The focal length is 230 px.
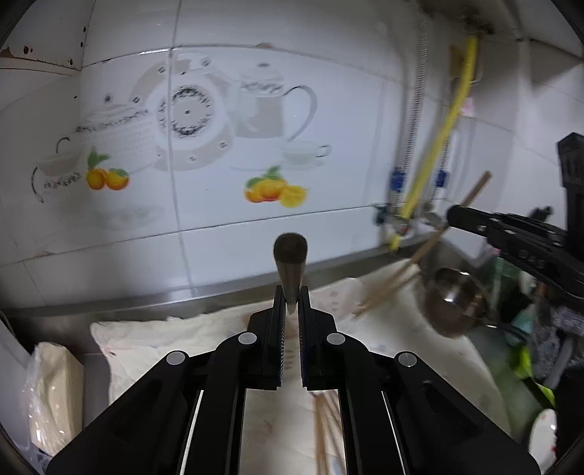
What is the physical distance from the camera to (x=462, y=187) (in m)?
0.493

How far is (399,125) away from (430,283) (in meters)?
0.356

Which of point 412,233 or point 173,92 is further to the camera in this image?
point 412,233

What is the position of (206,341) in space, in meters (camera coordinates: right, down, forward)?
(-0.153, 0.186, 0.367)

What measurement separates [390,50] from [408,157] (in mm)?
204

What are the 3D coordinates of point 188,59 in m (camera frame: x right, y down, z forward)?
(-0.123, -0.210, 0.193)

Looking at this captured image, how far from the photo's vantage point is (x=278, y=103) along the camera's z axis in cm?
27.3

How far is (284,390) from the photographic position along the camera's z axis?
327 millimetres

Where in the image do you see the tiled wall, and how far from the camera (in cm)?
(214, 84), 22.6 cm

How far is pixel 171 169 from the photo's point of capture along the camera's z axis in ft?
0.852

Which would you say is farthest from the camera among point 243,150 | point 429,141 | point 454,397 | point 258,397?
point 429,141

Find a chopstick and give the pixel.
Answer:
(290,262)

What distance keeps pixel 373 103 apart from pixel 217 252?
35.6 centimetres

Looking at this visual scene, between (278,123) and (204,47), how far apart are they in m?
0.147

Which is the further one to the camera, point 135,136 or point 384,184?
point 384,184

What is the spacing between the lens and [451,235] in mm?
560

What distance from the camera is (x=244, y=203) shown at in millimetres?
331

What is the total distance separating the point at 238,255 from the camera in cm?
37.3

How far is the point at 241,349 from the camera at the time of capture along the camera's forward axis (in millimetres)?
74
